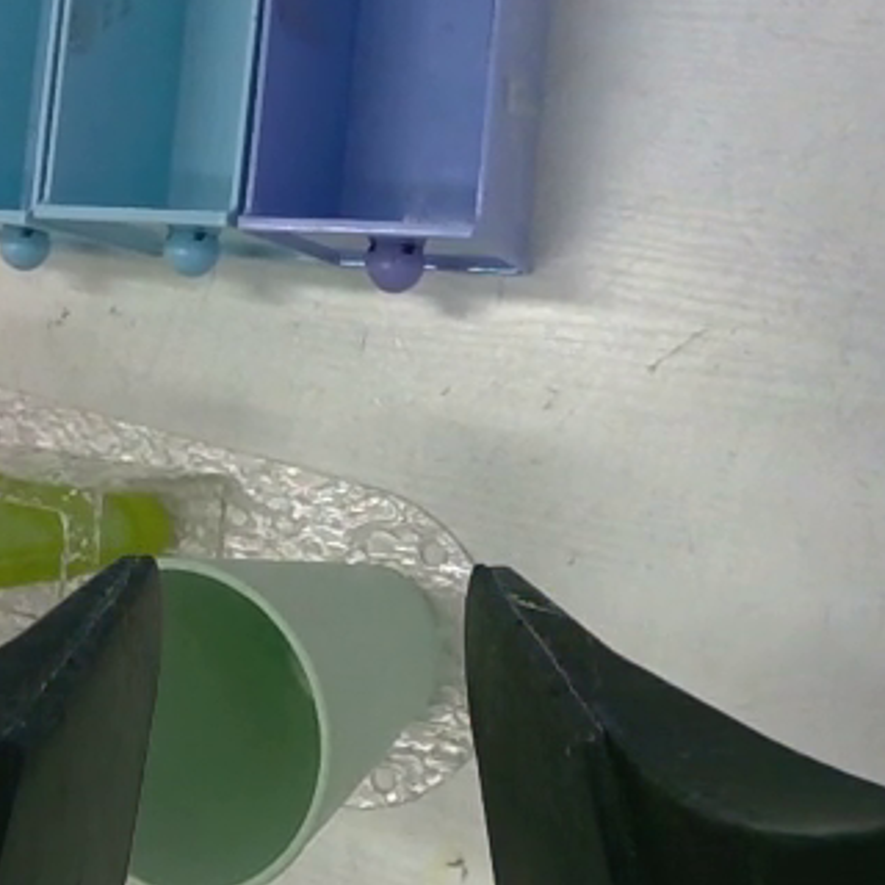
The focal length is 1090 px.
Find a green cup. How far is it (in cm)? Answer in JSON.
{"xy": [228, 786], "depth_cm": 31.9}
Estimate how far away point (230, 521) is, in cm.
41.5
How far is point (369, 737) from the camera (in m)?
0.29
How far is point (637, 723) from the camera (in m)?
0.09
